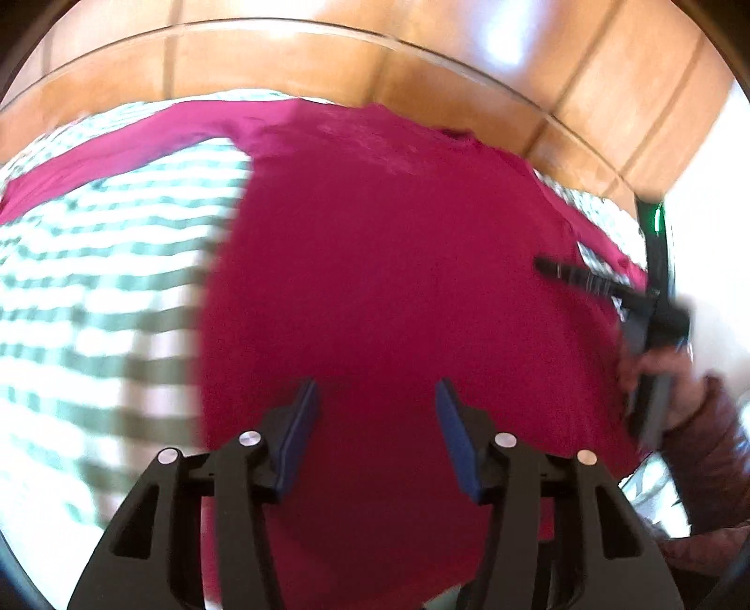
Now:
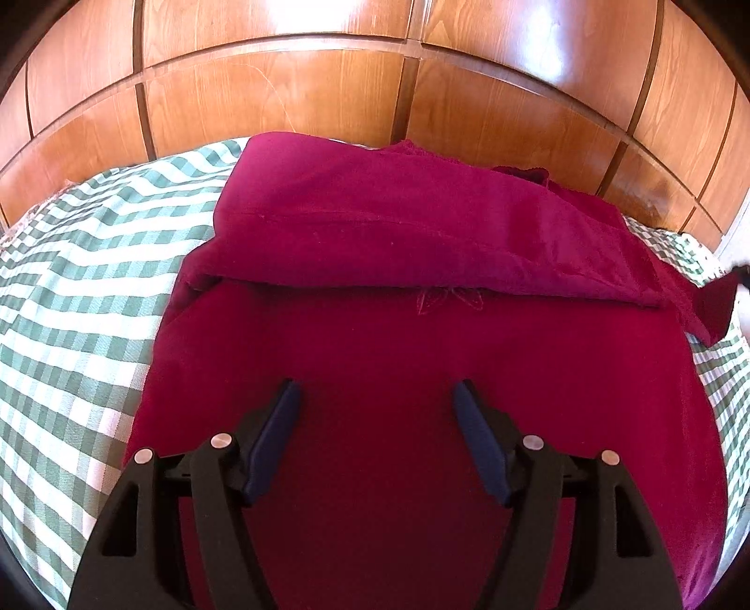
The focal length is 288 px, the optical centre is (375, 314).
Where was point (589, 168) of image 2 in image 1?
[512, 135]
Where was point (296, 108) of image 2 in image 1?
[296, 74]
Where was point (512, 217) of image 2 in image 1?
[433, 146]
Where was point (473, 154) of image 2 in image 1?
[418, 118]
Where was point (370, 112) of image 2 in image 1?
[348, 83]
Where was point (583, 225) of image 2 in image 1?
[484, 158]
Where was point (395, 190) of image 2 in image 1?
[367, 125]
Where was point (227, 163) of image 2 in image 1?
hidden
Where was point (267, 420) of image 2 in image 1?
on the gripper
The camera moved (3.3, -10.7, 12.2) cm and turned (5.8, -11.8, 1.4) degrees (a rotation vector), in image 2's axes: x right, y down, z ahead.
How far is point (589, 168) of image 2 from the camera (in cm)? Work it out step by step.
Same point in image 1: (512, 135)
Lens distortion: too large to triangulate
Estimated depth ≈ 32.1 cm
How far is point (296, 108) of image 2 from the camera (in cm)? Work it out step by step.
Same point in image 1: (296, 74)
Lens distortion: too large to triangulate
Estimated depth ≈ 28.2 cm
